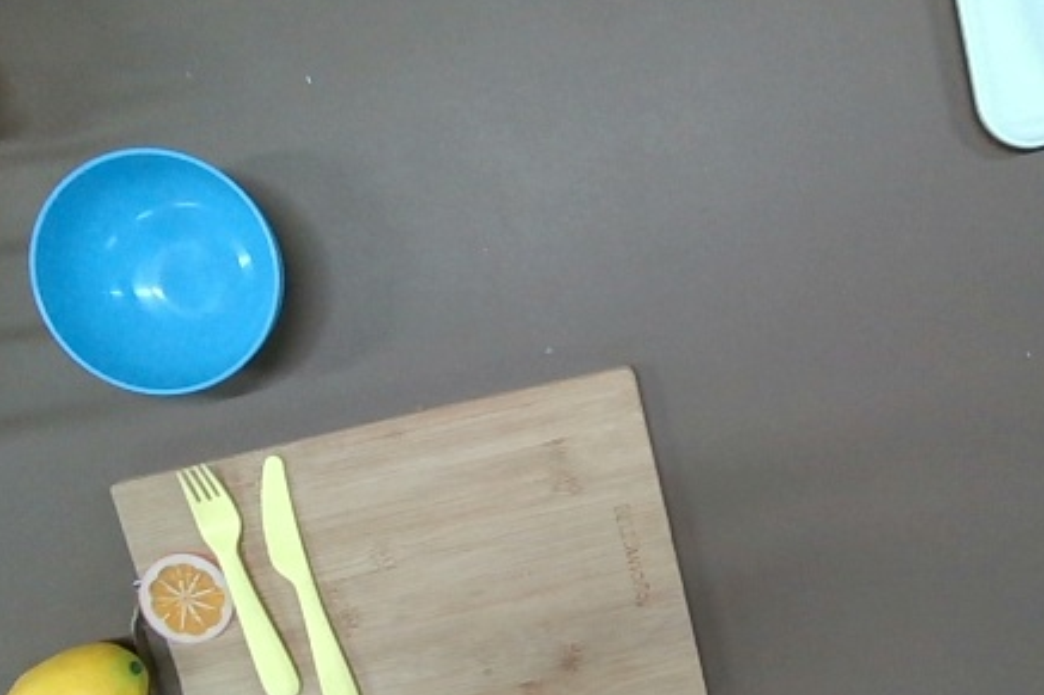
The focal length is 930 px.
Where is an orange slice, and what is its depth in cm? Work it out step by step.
Location: (185, 595)
Endpoints: (139, 598), (230, 598)
Size in the image = 230 - 139 = 91 px
True size ~ 5.6 cm
Distance from the camera = focal length * true size / size in the image = 930 * 5.6 / 91 = 57.2 cm
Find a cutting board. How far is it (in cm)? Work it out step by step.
Location: (493, 560)
Endpoints: (175, 654), (671, 542)
Size in the image = sqrt((671 - 175)**2 + (654 - 542)**2) = 508 px
True size ~ 32.1 cm
Distance from the camera = focal length * true size / size in the image = 930 * 32.1 / 508 = 58.8 cm
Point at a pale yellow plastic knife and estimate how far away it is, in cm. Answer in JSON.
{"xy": [280, 529], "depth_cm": 57.0}
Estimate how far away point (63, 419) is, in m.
0.569
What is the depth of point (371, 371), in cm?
57.5
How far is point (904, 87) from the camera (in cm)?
57.0
